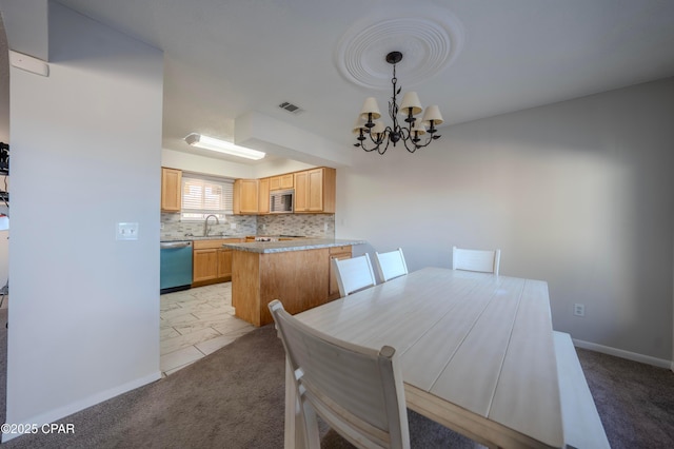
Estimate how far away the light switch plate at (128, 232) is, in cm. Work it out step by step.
Opposite edges: (116, 231), (138, 231)
Actual size ≈ 14.9 cm
Size in pixels = 138 − 116 = 22 px
Focal length ≈ 250 px
Distance from the camera = focal length × actual size / size in pixels = 250 × 14.9 / 22 = 169.3 cm
